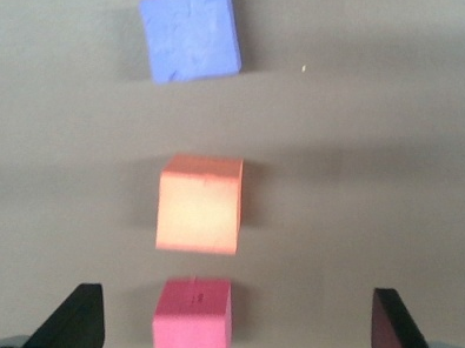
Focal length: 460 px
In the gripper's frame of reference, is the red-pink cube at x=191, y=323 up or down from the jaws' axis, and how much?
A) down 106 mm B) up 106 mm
A
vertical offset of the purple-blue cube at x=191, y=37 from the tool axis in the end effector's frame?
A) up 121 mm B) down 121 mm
A
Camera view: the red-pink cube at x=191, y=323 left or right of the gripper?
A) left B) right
A
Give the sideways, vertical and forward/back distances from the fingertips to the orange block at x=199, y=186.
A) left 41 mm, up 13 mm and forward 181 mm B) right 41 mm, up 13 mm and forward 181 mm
A
